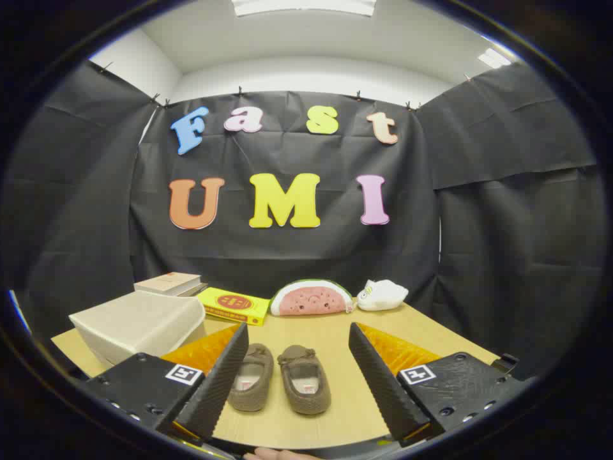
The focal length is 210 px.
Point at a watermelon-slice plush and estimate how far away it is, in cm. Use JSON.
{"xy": [311, 297], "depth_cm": 68.5}
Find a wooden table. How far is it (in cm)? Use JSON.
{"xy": [338, 332], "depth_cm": 55.9}
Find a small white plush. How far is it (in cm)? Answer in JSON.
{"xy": [381, 296], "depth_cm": 67.6}
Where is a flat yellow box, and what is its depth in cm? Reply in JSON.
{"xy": [232, 305], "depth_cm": 63.7}
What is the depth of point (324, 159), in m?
1.054
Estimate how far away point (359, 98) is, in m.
1.084
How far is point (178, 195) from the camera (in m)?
0.991
